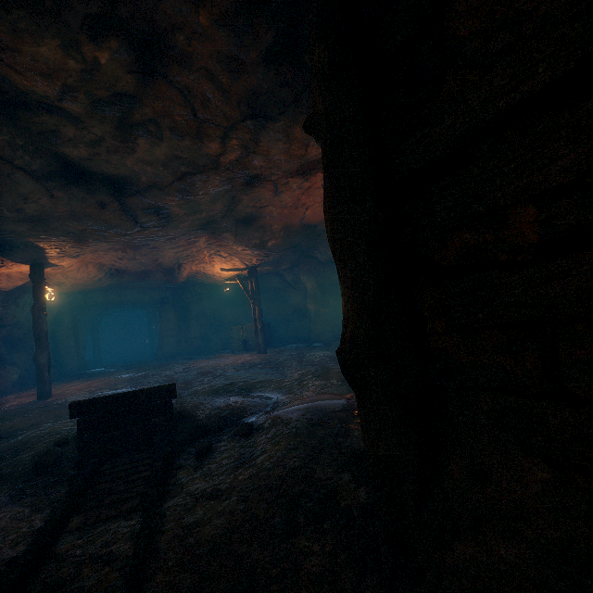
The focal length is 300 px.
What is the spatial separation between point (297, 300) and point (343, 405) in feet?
54.5

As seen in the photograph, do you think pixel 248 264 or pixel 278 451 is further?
pixel 248 264

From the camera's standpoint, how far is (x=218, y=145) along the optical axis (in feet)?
18.2

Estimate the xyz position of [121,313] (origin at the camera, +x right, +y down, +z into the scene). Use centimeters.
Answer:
(-1671, 164, 2836)

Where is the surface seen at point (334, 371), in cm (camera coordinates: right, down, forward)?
(94, 182, 725)

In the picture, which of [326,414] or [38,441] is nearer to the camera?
[326,414]

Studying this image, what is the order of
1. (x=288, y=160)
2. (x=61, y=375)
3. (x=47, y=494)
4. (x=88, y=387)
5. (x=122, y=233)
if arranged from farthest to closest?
1. (x=61, y=375)
2. (x=88, y=387)
3. (x=122, y=233)
4. (x=288, y=160)
5. (x=47, y=494)

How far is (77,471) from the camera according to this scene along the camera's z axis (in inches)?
139

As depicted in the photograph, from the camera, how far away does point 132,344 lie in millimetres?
28922

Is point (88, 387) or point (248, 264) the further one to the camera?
point (248, 264)

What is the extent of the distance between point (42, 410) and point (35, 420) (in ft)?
3.21

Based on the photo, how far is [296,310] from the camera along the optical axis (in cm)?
2158

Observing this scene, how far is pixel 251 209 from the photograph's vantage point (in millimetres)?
8945

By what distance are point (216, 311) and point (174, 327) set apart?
3.36 m

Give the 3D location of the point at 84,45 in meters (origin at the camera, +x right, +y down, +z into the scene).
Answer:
(-2.45, -2.90, 3.43)

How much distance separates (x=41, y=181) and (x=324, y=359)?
8825mm

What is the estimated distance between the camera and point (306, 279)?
18578mm

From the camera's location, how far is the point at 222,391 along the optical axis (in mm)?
7051

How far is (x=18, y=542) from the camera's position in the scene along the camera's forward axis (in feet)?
7.37

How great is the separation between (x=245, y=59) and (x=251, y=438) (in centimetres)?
499

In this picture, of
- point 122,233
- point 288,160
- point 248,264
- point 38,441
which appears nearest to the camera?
point 38,441

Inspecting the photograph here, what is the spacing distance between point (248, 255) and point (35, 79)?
10285 mm

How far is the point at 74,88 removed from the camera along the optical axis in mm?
3963
